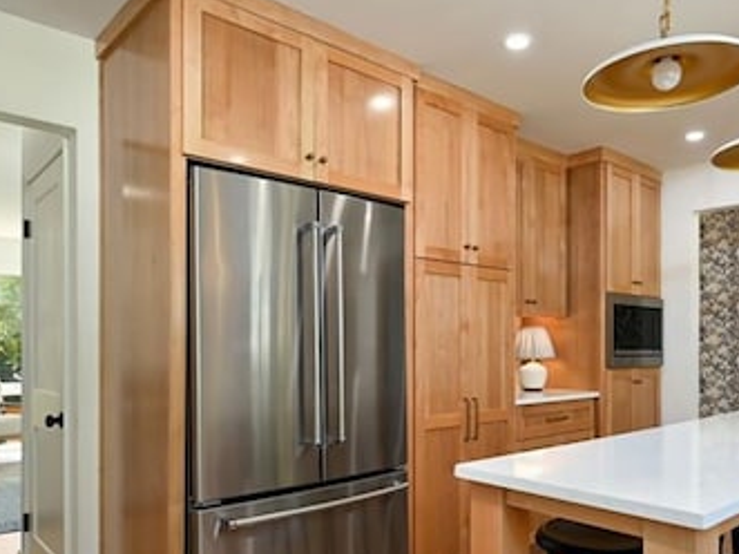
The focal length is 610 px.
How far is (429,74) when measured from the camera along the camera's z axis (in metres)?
3.10

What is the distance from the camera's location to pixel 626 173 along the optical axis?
4385 millimetres

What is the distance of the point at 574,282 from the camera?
4.24 m

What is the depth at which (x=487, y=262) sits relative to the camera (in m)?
3.28

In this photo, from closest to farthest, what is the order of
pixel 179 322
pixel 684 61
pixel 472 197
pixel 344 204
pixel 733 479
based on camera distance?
1. pixel 733 479
2. pixel 684 61
3. pixel 179 322
4. pixel 344 204
5. pixel 472 197

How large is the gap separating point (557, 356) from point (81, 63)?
3.33 meters

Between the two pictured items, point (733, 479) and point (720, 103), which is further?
point (720, 103)

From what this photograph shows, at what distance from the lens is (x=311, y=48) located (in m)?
2.57

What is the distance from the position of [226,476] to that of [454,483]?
130cm

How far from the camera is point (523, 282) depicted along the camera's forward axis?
13.0 ft

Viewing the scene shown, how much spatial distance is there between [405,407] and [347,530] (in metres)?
0.59

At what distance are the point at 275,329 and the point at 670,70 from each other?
5.02ft

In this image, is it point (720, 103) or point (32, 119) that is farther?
point (720, 103)

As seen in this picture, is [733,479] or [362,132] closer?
[733,479]

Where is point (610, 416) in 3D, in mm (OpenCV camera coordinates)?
(1706, 984, 4032)

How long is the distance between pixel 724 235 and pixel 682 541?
4.65 m

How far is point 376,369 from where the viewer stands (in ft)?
8.43

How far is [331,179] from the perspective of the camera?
8.37 ft

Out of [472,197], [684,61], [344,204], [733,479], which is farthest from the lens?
[472,197]

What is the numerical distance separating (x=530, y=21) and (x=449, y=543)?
2.42 meters

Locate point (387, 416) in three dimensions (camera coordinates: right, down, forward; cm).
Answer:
(9, 61, 258)

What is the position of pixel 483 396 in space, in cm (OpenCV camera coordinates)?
(62, 64, 314)

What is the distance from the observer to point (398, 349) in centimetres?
267
